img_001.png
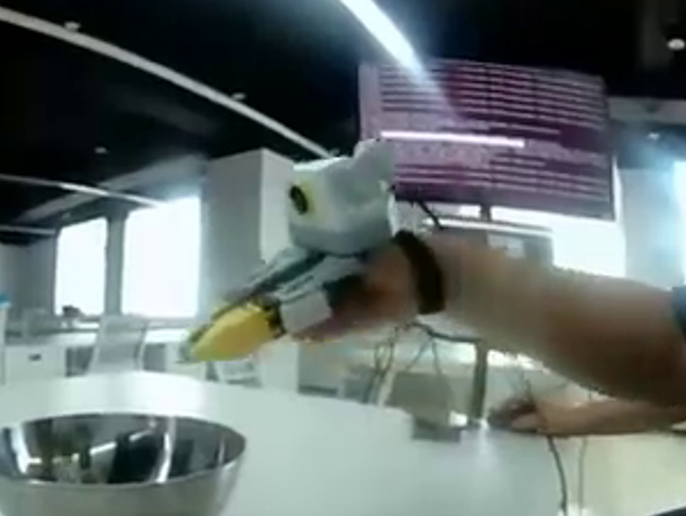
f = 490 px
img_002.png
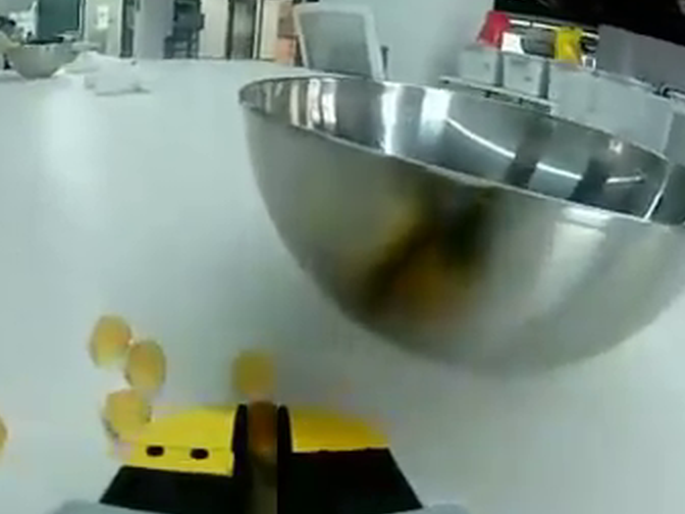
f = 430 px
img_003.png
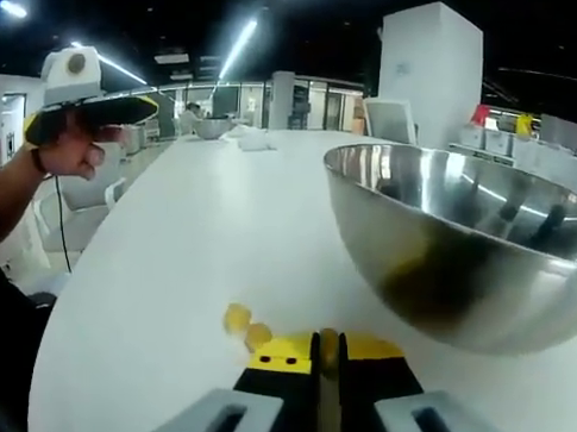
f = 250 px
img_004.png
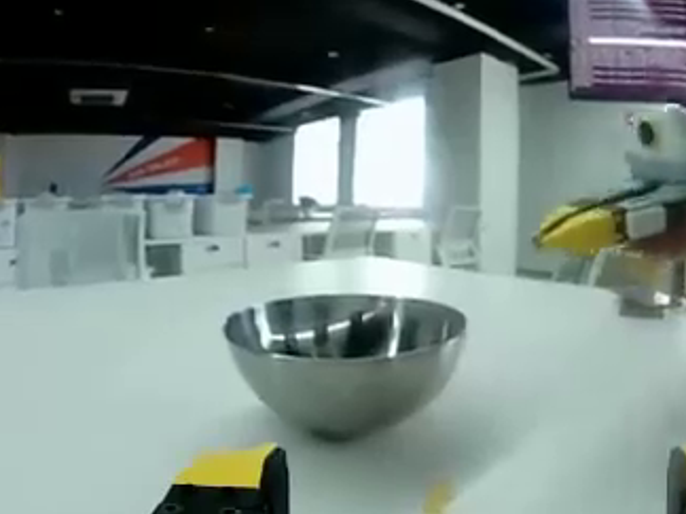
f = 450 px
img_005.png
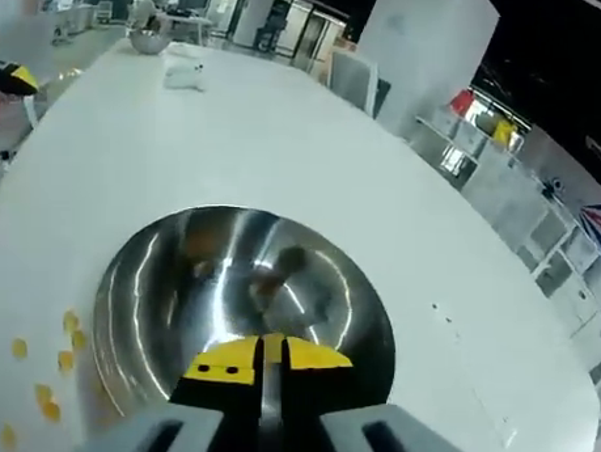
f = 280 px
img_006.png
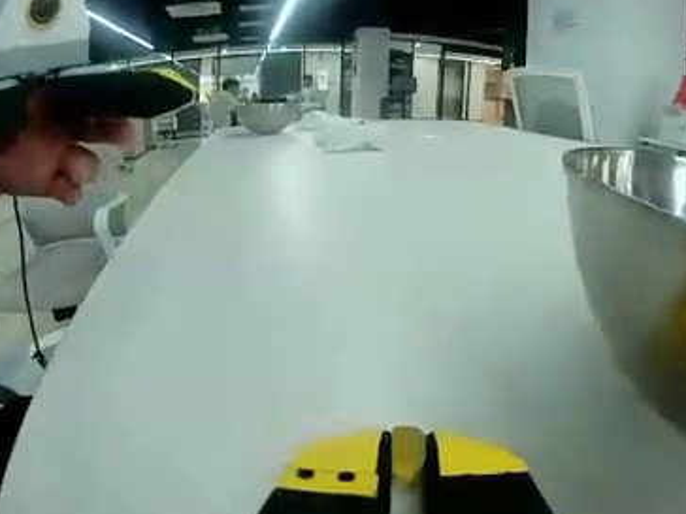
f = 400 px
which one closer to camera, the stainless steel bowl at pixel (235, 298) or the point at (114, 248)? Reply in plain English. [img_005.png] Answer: It looks like the stainless steel bowl at pixel (235, 298) is nearer.
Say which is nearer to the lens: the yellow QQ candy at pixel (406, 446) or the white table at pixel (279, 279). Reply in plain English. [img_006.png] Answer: It's the yellow QQ candy.
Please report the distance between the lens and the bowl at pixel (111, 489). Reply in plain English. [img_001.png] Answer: Close to 0.21 m.
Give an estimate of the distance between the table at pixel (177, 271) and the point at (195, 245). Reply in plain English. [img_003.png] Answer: Just about 0.04 m.
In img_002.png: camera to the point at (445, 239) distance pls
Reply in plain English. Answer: Approximately 0.09 m.
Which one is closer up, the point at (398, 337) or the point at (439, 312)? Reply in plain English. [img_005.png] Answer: The point at (398, 337) is nearer.
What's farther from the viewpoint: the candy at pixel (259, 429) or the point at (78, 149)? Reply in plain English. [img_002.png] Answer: The point at (78, 149) is further away.
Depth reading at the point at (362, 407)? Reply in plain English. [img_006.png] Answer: About 0.14 m from the camera.
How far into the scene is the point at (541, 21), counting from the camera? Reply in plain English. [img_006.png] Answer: Its depth is about 2.67 m.
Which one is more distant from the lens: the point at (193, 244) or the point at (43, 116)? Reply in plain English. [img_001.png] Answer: The point at (193, 244) is farther.
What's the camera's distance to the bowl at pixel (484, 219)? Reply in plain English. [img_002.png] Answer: Maybe 0.08 m.
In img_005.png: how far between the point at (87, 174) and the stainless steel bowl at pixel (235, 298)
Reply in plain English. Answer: Roughly 0.28 m in a straight line.
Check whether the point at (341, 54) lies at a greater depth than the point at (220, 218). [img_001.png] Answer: nope
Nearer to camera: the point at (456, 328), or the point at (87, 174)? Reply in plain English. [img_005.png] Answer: The point at (87, 174) is closer.
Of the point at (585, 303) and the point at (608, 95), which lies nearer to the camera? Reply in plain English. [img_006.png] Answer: The point at (585, 303) sits closer.
